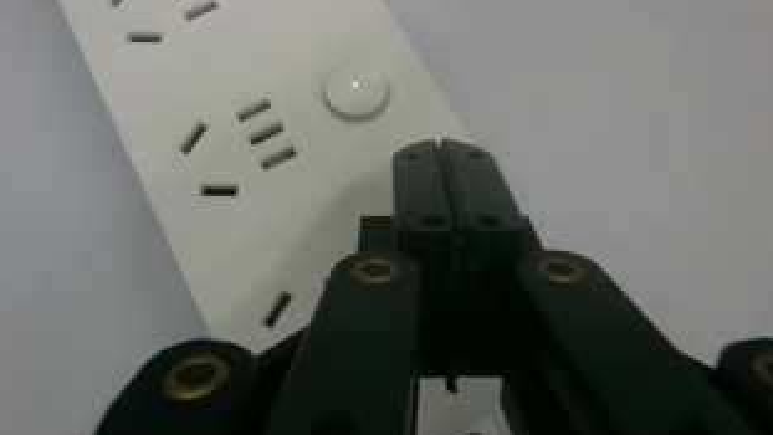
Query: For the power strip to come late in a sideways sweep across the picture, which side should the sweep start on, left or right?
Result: Right.
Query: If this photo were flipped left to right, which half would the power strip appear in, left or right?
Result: Right.
